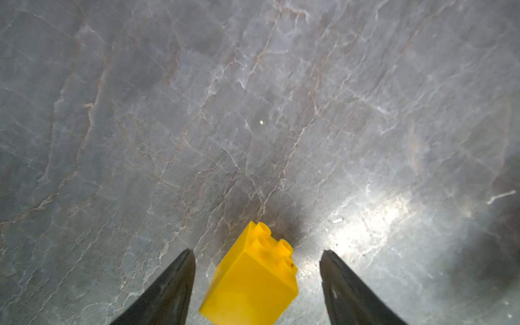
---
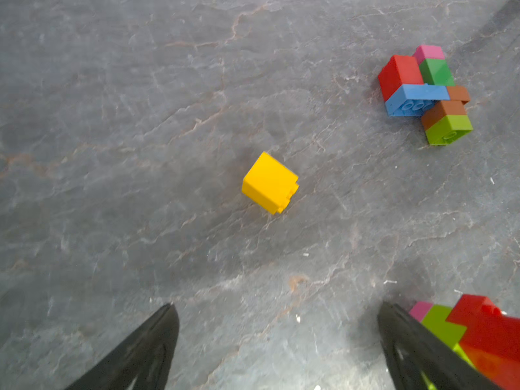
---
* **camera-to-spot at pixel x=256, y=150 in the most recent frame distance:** 9 inches
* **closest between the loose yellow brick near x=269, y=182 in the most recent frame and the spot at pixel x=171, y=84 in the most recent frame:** The loose yellow brick near x=269, y=182 in the most recent frame
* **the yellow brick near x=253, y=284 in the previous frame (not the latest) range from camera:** 3 inches
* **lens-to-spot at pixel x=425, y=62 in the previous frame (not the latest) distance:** 4 inches
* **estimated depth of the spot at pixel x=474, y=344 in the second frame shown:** 5 inches
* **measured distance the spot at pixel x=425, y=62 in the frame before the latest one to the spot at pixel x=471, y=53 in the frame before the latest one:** 1 inch
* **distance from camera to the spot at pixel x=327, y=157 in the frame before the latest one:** 4 inches
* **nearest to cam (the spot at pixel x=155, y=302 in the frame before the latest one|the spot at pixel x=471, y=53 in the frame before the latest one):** The spot at pixel x=155, y=302 in the frame before the latest one
